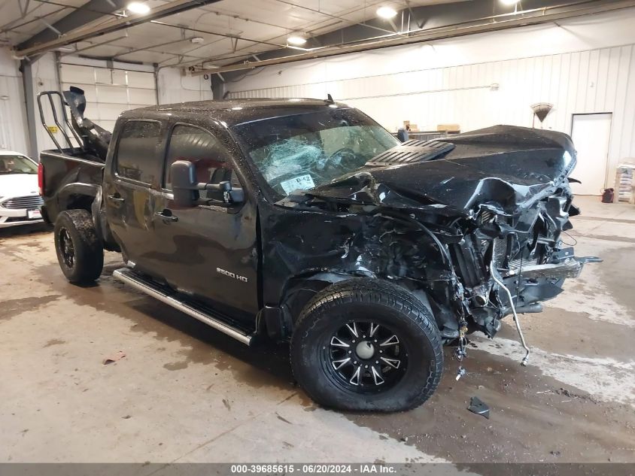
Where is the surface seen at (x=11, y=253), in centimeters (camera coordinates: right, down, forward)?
(-447, 23, 675)

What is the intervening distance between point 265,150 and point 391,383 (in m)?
1.68

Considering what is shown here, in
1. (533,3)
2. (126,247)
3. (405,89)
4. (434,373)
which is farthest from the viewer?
(405,89)

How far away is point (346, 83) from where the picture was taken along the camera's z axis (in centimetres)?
1684

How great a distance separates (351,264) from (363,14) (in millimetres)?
13082

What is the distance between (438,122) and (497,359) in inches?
492

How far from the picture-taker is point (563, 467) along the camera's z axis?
2300mm

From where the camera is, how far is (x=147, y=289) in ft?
12.6

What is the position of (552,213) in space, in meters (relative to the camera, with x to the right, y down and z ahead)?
(1.65, -0.17, 3.25)

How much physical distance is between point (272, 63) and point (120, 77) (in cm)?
652

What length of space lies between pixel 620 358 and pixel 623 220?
22.0ft

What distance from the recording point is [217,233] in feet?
10.1

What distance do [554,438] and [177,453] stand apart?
2026 millimetres

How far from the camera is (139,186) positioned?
374 centimetres

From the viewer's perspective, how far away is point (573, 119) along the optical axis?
41.4ft

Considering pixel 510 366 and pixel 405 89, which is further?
pixel 405 89

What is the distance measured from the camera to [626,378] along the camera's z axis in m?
3.14

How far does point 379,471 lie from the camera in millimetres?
2295

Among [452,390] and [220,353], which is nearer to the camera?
[452,390]

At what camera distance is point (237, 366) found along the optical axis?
335cm

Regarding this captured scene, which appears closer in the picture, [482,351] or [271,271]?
[271,271]

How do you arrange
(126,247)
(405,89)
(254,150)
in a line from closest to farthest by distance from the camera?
1. (254,150)
2. (126,247)
3. (405,89)

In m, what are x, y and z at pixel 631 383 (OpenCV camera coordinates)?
(2.08, 0.97, 3.07)
